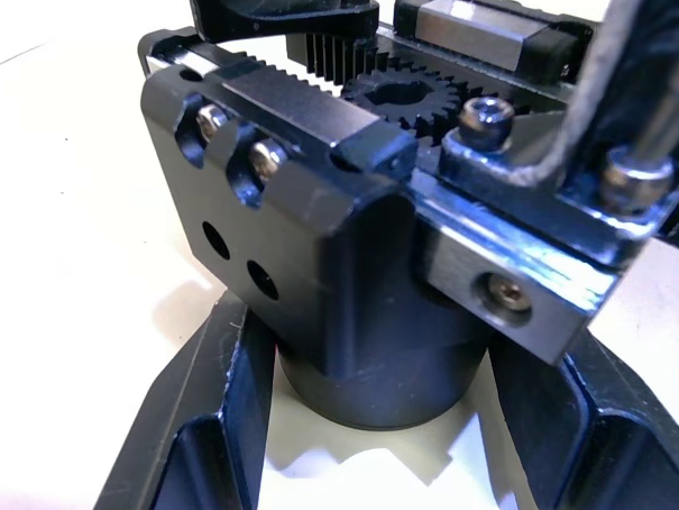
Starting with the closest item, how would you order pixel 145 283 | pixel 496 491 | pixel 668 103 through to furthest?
pixel 668 103, pixel 496 491, pixel 145 283

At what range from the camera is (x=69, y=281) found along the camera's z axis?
115 millimetres

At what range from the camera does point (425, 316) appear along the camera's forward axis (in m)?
0.060

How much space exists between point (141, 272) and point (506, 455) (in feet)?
0.320

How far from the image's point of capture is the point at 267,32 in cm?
6.9

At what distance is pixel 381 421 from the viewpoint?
3.29 inches

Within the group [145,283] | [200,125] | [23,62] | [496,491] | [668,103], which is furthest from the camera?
[23,62]

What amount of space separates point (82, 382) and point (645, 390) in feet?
0.348

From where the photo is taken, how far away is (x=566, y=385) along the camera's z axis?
0.062 meters

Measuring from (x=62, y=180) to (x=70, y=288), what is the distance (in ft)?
0.164

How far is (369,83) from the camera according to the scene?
66mm

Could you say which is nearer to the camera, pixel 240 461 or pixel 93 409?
pixel 240 461

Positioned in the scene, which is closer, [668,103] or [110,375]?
[668,103]

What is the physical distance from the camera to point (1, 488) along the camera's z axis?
0.082 m

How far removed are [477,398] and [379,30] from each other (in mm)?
76

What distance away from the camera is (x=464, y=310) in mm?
62

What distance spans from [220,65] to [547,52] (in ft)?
0.153

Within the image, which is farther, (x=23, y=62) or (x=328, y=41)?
(x=23, y=62)

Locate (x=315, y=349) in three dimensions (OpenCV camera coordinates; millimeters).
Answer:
(-3, 13, 60)

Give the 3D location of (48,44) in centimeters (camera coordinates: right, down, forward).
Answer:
(-14.5, -10.5, 21.8)

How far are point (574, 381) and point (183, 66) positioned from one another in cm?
7.3

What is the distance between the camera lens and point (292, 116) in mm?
54

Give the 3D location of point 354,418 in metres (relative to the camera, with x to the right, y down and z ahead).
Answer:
(0.003, 0.029, 0.078)
